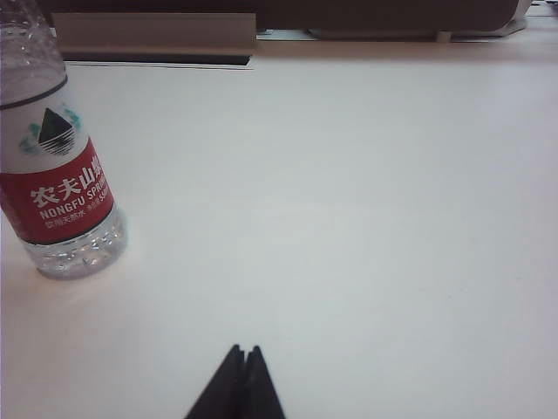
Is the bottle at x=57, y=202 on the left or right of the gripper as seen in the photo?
Looks like left.

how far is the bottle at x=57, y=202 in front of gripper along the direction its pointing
About 13.9 cm along the axis.

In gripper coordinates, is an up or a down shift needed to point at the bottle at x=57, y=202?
The gripper should go down.

